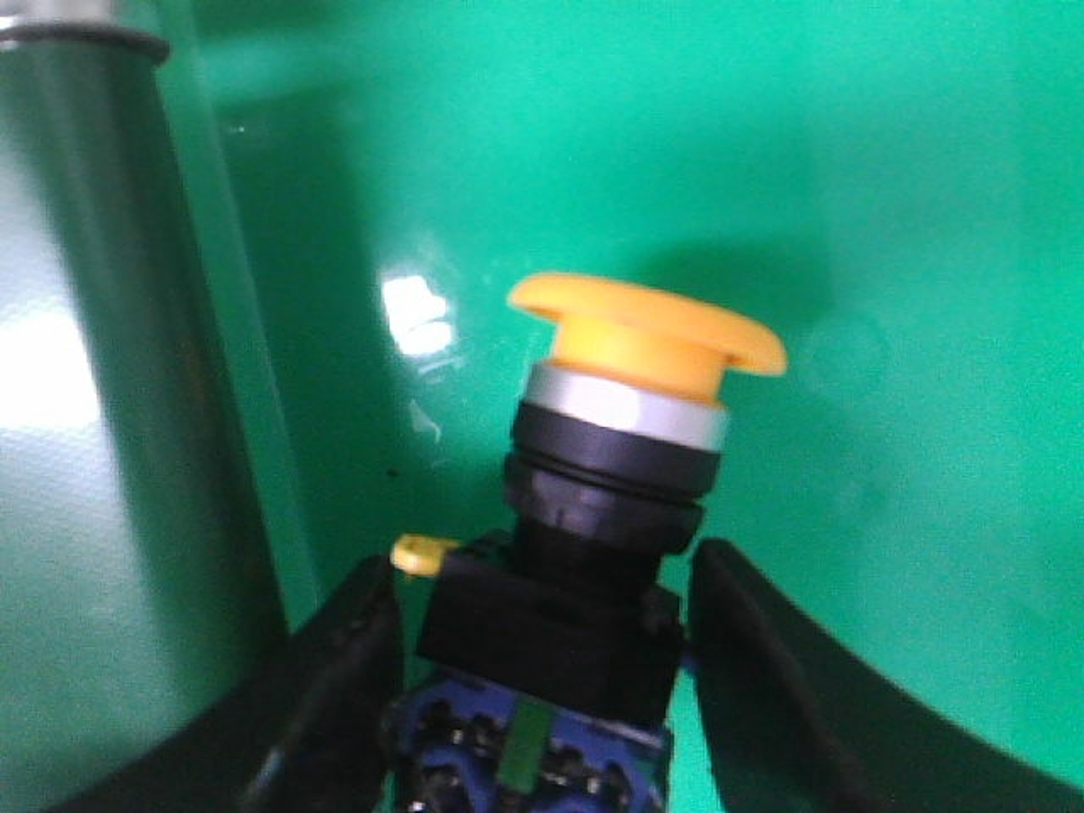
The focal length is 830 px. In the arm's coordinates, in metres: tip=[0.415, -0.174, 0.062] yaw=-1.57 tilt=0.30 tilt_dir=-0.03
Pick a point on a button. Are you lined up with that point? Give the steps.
Button: pixel (651, 342)
Going straight down, the gripper lands at: (553, 614)
Gap right in the picture ≈ 0.014 m
Gap up in the picture ≈ 0.037 m
Picture right, in the arm's axes = (cos(yaw), sin(yaw)) = (cos(-1.57), sin(-1.57)) = (0.001, -1.000)
Picture up, in the arm's axes = (-sin(yaw), cos(yaw)) = (1.000, 0.001)
Move = gap right · picture right + gap up · picture up = 0.014 · (0.001, -1.000) + 0.037 · (1.000, 0.001) = (0.037, -0.014) m
Goal = tip + move = (0.415, -0.174) + (0.037, -0.014) = (0.452, -0.188) m
Length of the move = √(0.037² + (-0.014)²) = 0.040 m
Lined up (within 0.02 m)? 0.040 ≥ 0.02, so no
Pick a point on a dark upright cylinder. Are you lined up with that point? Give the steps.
Dark upright cylinder: pixel (102, 339)
Going straight down, the gripper lands at: (553, 614)
Gap right in the picture ≈ -0.052 m
Gap up in the picture ≈ 0.040 m
Picture right, in the arm's axes = (cos(yaw), sin(yaw)) = (cos(-1.57), sin(-1.57)) = (0.001, -1.000)
Picture up, in the arm's axes = (-sin(yaw), cos(yaw)) = (1.000, 0.001)
Move = gap right · picture right + gap up · picture up = -0.052 · (0.001, -1.000) + 0.040 · (1.000, 0.001) = (0.040, 0.052) m
Goal = tip + move = (0.415, -0.174) + (0.040, 0.052) = (0.455, -0.122) m
Length of the move = √(0.040² + 0.052²) = 0.066 m
Lined up (within 0.02 m)? 0.066 ≥ 0.02, so no
